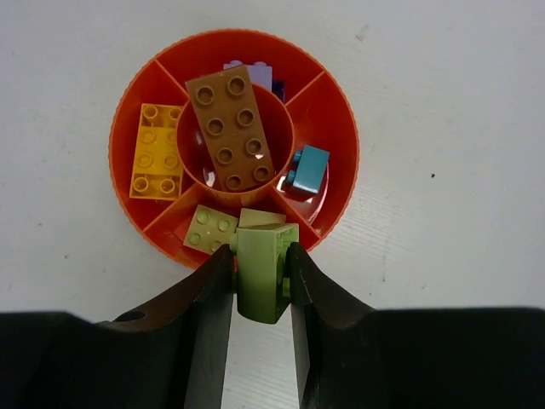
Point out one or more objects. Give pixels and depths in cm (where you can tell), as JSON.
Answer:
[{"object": "bowl", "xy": [336, 98], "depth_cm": 21.0}, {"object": "pale green brick", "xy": [266, 277], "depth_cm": 13.2}, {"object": "purple brick", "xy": [255, 72]}, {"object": "brown brick", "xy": [231, 129], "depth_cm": 17.4}, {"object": "orange brick", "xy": [157, 150], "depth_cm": 21.1}, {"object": "teal brick", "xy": [306, 169], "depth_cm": 23.5}]

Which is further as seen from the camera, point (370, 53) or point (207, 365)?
point (370, 53)

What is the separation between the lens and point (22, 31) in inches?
11.31

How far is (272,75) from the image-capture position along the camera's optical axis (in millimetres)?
234

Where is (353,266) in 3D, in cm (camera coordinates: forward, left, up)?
(29.3, -6.9, -5.2)

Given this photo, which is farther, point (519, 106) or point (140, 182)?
point (519, 106)

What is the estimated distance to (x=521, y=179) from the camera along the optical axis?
1.024 ft

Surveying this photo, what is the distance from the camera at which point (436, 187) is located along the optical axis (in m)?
0.304

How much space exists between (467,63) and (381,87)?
89 millimetres

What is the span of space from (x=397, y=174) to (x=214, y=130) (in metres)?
0.192

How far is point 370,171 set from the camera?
0.987 ft

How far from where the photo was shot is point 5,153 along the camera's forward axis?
27.8 cm

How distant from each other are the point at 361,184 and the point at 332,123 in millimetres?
88

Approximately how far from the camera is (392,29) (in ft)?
1.030

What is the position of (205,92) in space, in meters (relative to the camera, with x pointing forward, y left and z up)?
(0.165, 0.034, 0.056)

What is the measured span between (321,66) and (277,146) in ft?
0.191

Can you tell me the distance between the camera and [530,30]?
32.6 centimetres

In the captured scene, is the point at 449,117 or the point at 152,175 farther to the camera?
the point at 449,117
